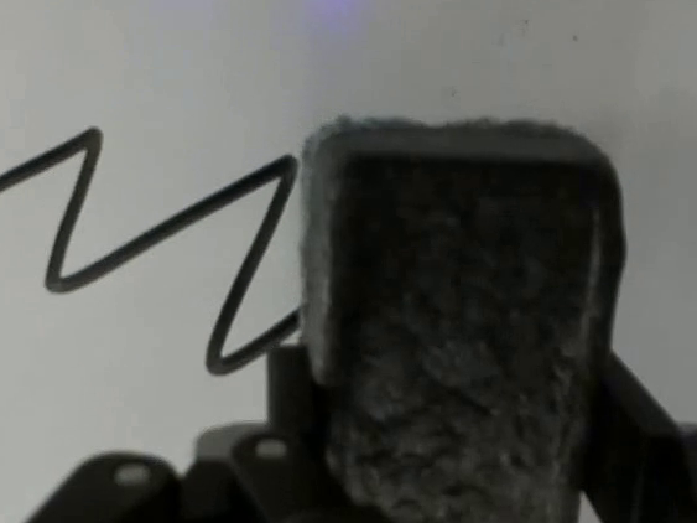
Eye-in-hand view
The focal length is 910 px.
**Please report the distance between the lens and point (648, 101). Answer in metres. A rough figure will do.**
Maybe 0.21 m.

**what is distance between point (339, 218) and point (90, 213)
Answer in metres. A rough figure will do.**
That's roughly 0.08 m.

**How far apart, point to point, are point (648, 101) and point (414, 310) (metres)? A rough figure will do.**
It's about 0.09 m.

**What's the camera-distance offset of point (251, 98) beyond point (414, 310) (metres)? A rough figure will do.**
The gap is 0.05 m.

**Tell me whether point (90, 213) is closer to the camera than point (339, 218).**
No.

**Check whether the distance from the camera to point (426, 39) is below 0.3 m.**
Yes.

